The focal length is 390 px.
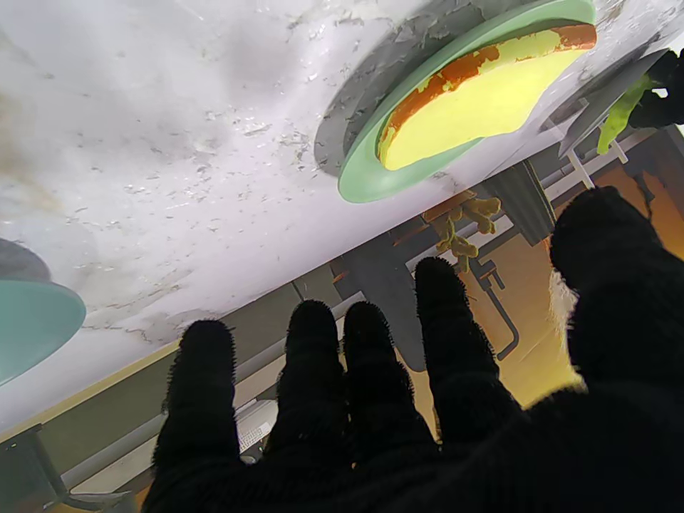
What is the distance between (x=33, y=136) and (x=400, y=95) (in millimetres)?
135

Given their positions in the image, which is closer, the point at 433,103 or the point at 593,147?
the point at 433,103

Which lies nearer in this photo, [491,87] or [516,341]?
[491,87]

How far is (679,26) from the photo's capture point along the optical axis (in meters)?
0.41

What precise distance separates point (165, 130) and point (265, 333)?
0.42 metres

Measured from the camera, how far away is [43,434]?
443mm

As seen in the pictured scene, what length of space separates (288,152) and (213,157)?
0.04m

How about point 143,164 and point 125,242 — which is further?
point 125,242

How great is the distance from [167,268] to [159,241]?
4.7 cm

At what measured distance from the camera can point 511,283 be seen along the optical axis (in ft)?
2.21

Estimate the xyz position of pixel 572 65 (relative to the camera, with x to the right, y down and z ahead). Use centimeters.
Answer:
(20.9, -17.3, 33.1)

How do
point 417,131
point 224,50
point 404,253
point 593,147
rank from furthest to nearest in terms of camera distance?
point 593,147 > point 404,253 > point 417,131 > point 224,50

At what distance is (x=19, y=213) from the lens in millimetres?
148

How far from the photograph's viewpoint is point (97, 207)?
0.552 ft

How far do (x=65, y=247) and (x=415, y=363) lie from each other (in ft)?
1.61

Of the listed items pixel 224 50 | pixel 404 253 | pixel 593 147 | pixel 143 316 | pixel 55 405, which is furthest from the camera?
pixel 593 147

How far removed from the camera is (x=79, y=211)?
16.5cm

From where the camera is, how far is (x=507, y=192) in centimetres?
70.6

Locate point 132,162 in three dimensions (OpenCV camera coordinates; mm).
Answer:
(-78, -35, 154)

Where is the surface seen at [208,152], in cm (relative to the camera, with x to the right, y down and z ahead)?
(-5.6, -4.5, 17.3)

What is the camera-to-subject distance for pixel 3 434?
423 millimetres

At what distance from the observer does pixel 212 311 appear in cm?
45.4

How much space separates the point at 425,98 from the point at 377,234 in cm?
40.2
